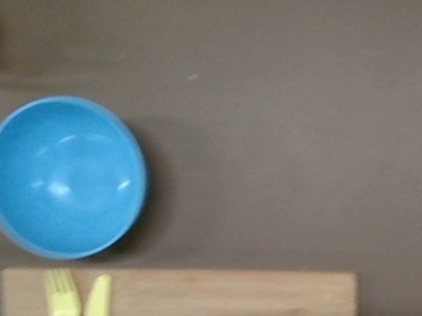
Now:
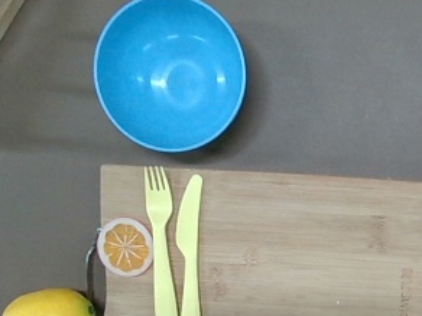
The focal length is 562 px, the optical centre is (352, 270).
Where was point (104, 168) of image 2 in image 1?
[6, 272]
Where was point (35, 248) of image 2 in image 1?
out of view
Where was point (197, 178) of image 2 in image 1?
[103, 278]
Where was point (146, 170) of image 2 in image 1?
[50, 273]
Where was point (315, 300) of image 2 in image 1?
out of view
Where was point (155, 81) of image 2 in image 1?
[52, 184]
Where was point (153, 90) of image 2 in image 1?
[51, 193]
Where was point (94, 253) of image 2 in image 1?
out of view
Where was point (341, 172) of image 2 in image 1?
[254, 265]
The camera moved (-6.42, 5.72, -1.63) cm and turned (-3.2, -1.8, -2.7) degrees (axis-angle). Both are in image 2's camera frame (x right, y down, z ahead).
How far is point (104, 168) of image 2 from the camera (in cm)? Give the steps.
In image 1: (6, 272)
Lens distortion: too large to triangulate
Estimated depth ≈ 54.1 cm
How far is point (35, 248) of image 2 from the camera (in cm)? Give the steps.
In image 1: out of view, so can't triangulate
Estimated depth ≈ 56.6 cm
